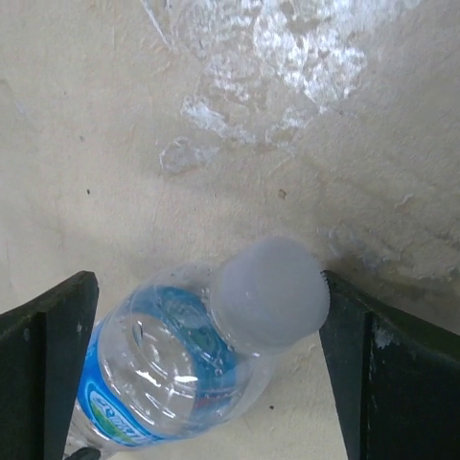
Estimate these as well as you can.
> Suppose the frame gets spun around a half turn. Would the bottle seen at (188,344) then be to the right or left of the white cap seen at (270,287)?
right
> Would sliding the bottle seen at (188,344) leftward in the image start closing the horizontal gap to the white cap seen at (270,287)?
no
